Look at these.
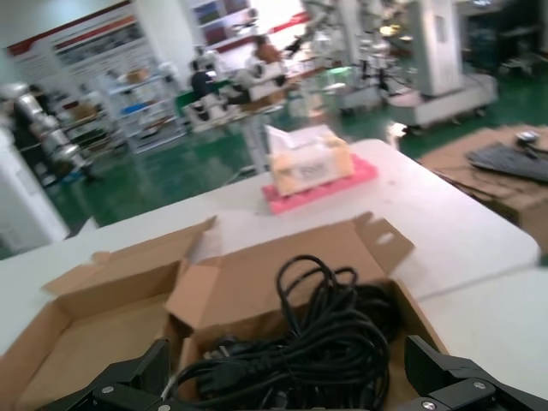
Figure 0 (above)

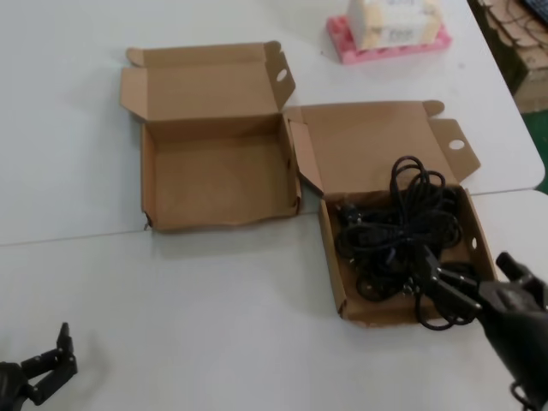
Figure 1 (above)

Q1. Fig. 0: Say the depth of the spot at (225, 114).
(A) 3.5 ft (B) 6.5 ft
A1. (B) 6.5 ft

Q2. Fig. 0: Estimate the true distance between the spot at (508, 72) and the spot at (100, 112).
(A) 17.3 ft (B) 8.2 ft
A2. (A) 17.3 ft

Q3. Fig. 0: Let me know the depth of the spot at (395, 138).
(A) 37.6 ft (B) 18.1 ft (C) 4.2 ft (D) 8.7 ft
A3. (D) 8.7 ft

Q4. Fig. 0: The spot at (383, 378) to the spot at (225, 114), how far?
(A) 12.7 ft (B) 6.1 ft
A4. (B) 6.1 ft

